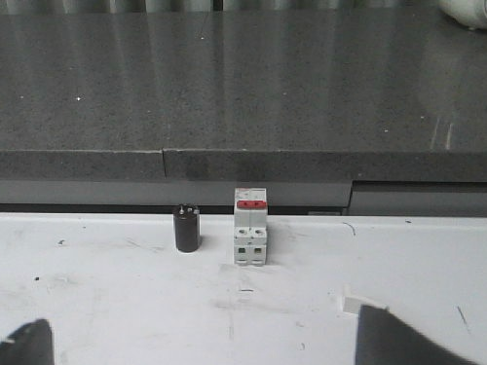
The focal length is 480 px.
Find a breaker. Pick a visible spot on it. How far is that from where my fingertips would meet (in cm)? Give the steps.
Where the fingertips would meet: at (211, 353), depth ≈ 11.7 cm
Breaker: at (248, 231), depth ≈ 52.9 cm
Forward = object depth − fingertip depth = 52.9 − 11.7 = 41.2 cm
Right of the fingertips ≈ 5.2 cm
Down from the fingertips ≈ -2.2 cm
Total distance = √(forward² + right² + down²) = √(41.2² + 5.2² + (-2.2)²) = 41.6 cm
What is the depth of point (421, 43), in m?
0.810
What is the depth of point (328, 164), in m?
0.558
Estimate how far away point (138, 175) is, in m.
0.588
